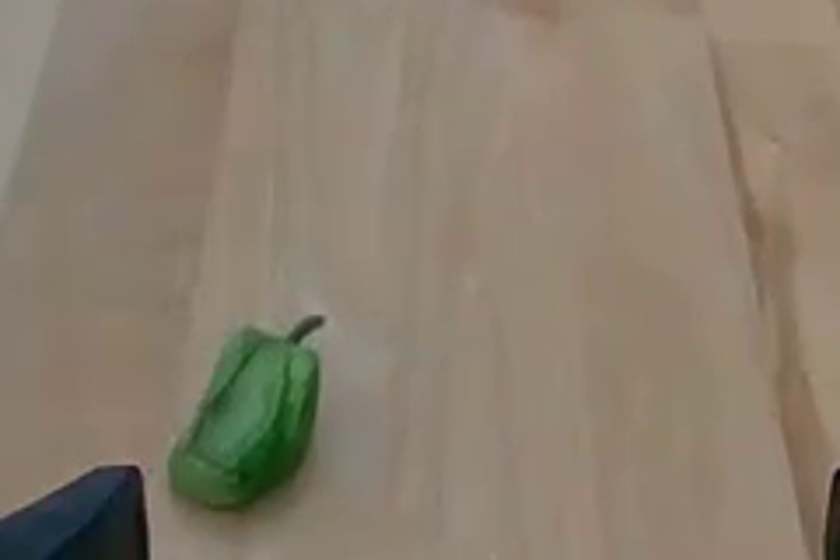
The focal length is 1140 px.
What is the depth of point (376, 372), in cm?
25.5
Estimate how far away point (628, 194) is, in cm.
30.0
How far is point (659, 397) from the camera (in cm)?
26.4
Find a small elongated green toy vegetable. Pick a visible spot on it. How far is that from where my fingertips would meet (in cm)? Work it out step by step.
Where the fingertips would meet: pixel (493, 539), depth ≈ 11.0 cm
Small elongated green toy vegetable: pixel (243, 449), depth ≈ 21.8 cm
Forward = object depth - fingertip depth = 21.8 - 11.0 = 10.8 cm
Right of the fingertips ≈ -3.8 cm
Down from the fingertips ≈ 0.2 cm
Straight-line distance = √(forward² + right² + down²) = √(10.8² + (-3.8)² + 0.2²) = 11.5 cm
